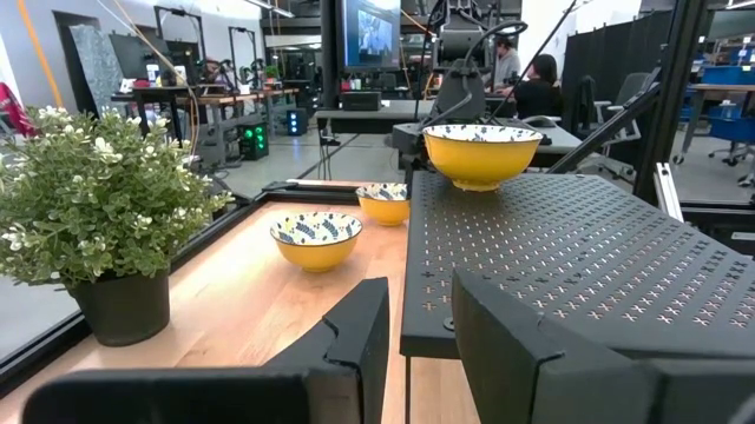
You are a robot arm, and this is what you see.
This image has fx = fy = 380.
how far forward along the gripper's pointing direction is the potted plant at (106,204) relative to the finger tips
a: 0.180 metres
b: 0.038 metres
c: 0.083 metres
a

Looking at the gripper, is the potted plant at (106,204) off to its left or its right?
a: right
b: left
b

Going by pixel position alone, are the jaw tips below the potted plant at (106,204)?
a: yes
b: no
a

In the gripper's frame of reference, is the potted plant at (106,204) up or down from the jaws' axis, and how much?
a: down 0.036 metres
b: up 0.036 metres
a

